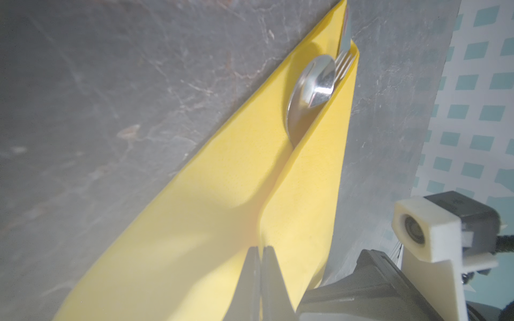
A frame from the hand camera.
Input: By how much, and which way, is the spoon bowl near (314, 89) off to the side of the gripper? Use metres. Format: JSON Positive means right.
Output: {"right_m": 0.030}
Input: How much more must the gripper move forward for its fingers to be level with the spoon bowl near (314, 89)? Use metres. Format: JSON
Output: {"answer_m": 0.039}
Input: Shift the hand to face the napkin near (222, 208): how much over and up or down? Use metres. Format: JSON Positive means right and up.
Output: {"right_m": -0.017, "up_m": 0.029}
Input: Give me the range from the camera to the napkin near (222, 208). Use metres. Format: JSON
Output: {"answer_m": 0.084}
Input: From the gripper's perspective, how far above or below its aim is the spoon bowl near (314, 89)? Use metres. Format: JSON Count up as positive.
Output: {"up_m": 0.074}
